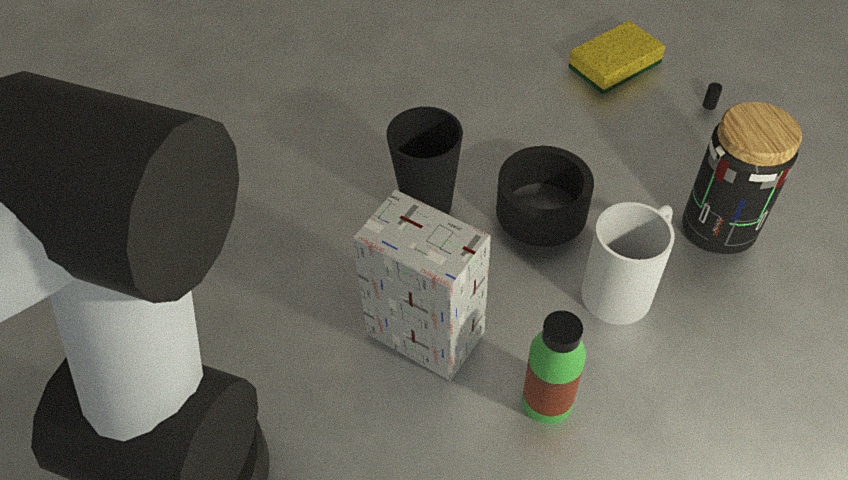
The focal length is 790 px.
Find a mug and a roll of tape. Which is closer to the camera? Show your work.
Mug: at (620, 277), depth ≈ 67.9 cm
Roll of tape: at (550, 173), depth ≈ 83.0 cm
Compare the depths: 67.9 < 83.0
Closer: mug
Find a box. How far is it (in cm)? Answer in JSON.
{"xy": [423, 282], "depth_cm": 60.4}
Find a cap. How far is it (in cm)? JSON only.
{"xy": [712, 96], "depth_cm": 89.1}
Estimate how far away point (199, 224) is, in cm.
45.7
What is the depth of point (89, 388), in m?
0.50
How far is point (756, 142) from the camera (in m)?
0.68
